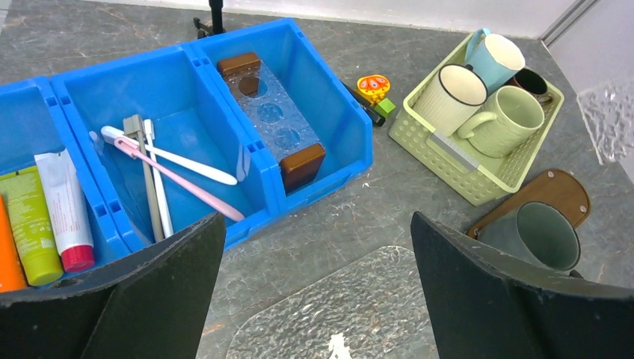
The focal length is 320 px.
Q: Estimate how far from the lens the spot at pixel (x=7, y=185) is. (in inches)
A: 14.4 in
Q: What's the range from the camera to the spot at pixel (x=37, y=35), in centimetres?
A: 48.3 cm
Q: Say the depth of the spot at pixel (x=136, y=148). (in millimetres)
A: 405 mm
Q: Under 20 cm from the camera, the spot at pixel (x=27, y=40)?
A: no
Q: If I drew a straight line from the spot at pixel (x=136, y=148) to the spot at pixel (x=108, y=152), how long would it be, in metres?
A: 0.039 m
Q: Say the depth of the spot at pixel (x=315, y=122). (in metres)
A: 0.504 m
